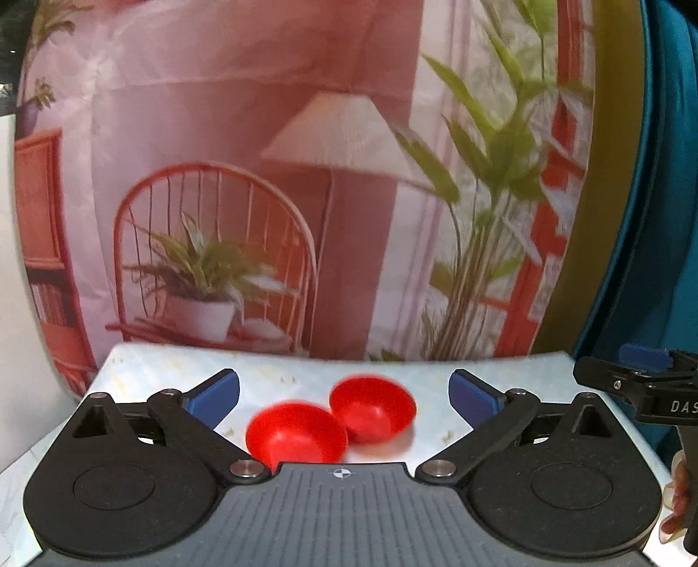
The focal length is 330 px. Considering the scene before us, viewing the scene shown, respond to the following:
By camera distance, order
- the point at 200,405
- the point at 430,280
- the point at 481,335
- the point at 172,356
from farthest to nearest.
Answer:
1. the point at 481,335
2. the point at 430,280
3. the point at 172,356
4. the point at 200,405

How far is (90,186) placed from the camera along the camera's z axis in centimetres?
46.2

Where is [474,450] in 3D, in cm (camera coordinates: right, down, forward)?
(3.1, 3.6, 6.5)

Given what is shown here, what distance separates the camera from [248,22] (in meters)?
0.370

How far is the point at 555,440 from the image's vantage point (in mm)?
61

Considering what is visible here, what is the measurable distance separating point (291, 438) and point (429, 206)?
42.0 centimetres

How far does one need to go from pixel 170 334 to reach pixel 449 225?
586 millimetres

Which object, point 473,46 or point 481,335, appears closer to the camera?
point 473,46

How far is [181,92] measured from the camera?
1.359 ft

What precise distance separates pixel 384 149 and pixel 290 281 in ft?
0.918

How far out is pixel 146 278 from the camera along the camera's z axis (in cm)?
55.7

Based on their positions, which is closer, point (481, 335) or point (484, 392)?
point (484, 392)

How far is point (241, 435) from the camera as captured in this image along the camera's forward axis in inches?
15.30

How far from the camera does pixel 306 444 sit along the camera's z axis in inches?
15.09

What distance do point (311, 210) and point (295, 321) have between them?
21.5 centimetres

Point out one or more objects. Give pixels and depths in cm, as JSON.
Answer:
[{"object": "tabletop", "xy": [279, 375], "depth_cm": 51.4}, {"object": "backdrop", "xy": [349, 174], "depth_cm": 49.8}, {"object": "table", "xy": [152, 366], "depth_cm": 47.6}]

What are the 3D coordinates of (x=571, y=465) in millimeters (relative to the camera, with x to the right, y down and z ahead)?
(50, 37, 50)

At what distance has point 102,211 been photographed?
48.9 cm
